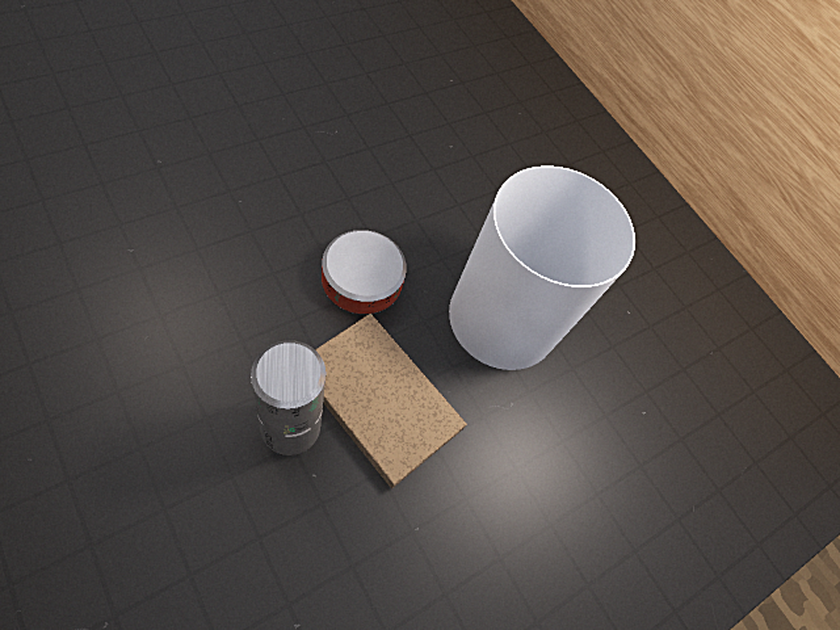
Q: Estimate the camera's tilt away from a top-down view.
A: 30°.
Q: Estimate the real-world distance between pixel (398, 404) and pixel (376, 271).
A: 13.7 centimetres.
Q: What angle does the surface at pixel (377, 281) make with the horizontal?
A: 0°.
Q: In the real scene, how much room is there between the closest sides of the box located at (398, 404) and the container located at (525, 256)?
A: 6.0 centimetres.
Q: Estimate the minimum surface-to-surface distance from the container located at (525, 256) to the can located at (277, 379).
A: 16.1 centimetres.
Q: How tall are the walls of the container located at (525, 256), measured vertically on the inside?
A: 16.2 centimetres.
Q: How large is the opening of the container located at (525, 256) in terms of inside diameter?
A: 11.9 centimetres.
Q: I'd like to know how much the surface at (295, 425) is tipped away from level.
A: 90°.
